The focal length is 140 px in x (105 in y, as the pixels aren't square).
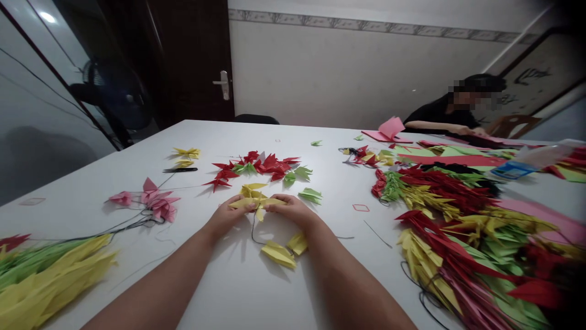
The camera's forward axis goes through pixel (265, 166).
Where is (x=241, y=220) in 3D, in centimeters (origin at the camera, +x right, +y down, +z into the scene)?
(-5.6, 16.7, 33.4)

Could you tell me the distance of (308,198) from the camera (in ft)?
1.322

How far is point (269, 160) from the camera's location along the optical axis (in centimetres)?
53.7

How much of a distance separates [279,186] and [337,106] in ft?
6.314

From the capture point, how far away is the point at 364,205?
1.293ft

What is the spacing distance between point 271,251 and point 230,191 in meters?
0.219

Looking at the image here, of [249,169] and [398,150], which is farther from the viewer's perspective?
[398,150]

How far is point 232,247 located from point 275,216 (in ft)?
0.386

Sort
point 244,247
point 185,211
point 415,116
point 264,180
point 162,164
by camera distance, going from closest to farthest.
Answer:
point 244,247 < point 185,211 < point 264,180 < point 162,164 < point 415,116

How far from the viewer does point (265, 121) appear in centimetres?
133.3

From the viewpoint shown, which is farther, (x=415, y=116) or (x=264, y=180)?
(x=415, y=116)

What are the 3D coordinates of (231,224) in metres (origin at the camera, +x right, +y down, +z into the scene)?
(-0.068, 0.154, 0.288)

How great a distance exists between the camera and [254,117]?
1.411 meters

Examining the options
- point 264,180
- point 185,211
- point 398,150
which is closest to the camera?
point 185,211

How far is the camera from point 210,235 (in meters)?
0.262

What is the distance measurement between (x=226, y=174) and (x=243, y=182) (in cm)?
6.5

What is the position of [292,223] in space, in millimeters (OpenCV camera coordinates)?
(60, 171, 326)

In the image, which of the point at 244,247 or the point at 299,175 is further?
the point at 299,175

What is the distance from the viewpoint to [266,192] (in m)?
0.431

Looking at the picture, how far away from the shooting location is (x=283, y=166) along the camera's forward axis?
519 mm

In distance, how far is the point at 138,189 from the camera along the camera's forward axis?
40.9 centimetres

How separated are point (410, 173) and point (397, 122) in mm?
637

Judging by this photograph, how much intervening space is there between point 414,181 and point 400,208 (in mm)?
131
